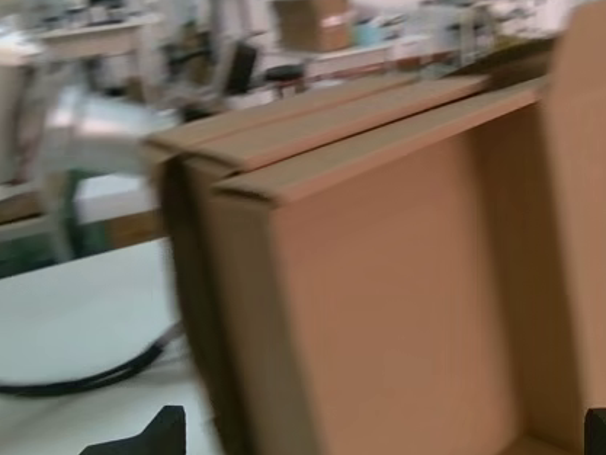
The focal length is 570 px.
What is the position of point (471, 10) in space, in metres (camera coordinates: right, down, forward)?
(1.397, -1.796, 4.517)

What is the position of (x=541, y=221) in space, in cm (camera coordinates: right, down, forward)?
(14.1, -0.3, 32.9)

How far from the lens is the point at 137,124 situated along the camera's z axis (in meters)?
0.45

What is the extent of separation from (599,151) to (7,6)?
5.889 feet

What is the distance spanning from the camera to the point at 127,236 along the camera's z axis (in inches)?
68.29

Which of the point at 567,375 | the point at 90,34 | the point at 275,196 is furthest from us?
the point at 90,34

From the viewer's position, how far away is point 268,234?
9.42 inches

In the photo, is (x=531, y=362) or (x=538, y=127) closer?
(x=538, y=127)

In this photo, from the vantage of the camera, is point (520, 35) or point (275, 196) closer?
point (275, 196)

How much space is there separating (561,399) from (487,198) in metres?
0.14

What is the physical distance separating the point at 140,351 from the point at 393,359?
306 millimetres

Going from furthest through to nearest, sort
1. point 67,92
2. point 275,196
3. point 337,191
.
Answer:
point 67,92
point 337,191
point 275,196

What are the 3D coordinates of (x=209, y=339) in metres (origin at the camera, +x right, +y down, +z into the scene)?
(-0.050, 0.060, 0.317)

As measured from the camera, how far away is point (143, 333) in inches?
22.85

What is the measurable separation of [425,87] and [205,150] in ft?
0.49

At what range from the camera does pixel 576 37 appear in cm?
29.8

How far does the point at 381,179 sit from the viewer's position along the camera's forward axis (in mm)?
304

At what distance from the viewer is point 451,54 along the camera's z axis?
196.14 inches

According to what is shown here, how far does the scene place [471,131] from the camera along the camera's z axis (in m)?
0.34

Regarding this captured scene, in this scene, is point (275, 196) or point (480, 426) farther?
point (480, 426)

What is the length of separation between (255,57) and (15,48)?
17.2 cm

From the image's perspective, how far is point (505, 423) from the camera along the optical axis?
1.273ft

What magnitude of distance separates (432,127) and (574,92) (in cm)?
10.3
